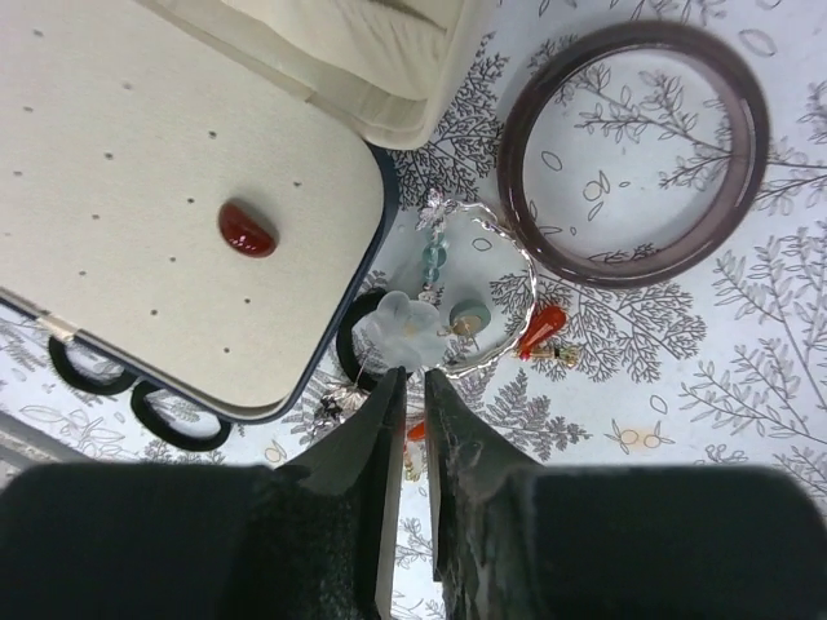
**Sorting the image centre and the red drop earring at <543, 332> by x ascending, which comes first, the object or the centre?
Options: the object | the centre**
the centre

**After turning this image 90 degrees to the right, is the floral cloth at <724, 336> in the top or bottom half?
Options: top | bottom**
bottom

